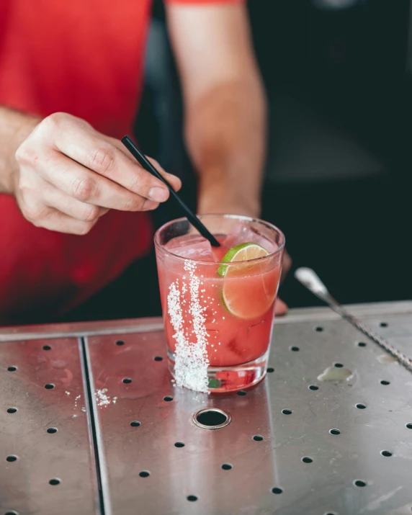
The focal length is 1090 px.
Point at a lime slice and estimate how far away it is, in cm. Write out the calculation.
Pixel: (247, 283)
Opposite edges: (243, 243), (251, 319)
Size in the image = √((251 - 243)² + (319 - 243)²) = 76 px
Actual size ≈ 4.8 cm
Distance from the camera = focal length × actual size / size in the image = 1090 × 4.8 / 76 = 68.8 cm
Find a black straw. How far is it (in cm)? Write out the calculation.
Pixel: (172, 191)
Opposite edges: (123, 137), (218, 246)
Size in the image = √((218 - 123)² + (246 - 137)²) = 145 px
Actual size ≈ 9.4 cm
Distance from the camera = focal length × actual size / size in the image = 1090 × 9.4 / 145 = 70.7 cm
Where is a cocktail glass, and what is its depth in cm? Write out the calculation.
Pixel: (218, 299)
Opposite edges: (217, 392), (221, 215)
Size in the image = √((221 - 217)² + (392 - 215)²) = 177 px
Actual size ≈ 11.4 cm
Distance from the camera = focal length × actual size / size in the image = 1090 × 11.4 / 177 = 70.2 cm
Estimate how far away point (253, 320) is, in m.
0.699
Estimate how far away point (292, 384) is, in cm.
72.6
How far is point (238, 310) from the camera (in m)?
0.688
